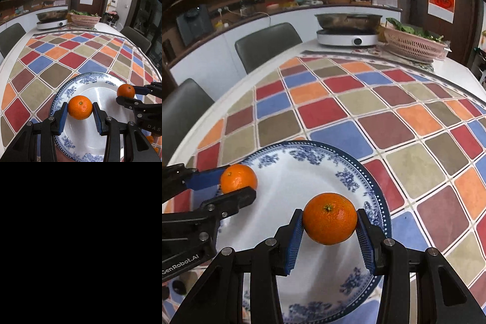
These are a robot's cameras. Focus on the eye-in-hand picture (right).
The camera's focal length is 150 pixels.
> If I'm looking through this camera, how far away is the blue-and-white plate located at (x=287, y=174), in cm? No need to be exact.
18
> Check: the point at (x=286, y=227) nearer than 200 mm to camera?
yes
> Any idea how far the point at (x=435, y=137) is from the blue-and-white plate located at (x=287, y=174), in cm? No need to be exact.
23
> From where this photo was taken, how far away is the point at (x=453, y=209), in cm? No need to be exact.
14
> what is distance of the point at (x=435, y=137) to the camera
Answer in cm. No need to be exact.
20
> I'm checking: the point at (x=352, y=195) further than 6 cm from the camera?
yes
